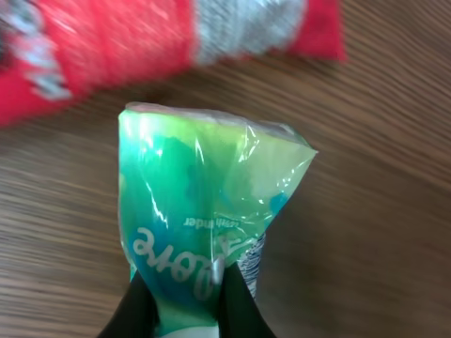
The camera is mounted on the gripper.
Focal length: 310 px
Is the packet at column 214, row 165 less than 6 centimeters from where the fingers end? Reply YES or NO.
YES
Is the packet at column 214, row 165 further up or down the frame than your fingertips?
up
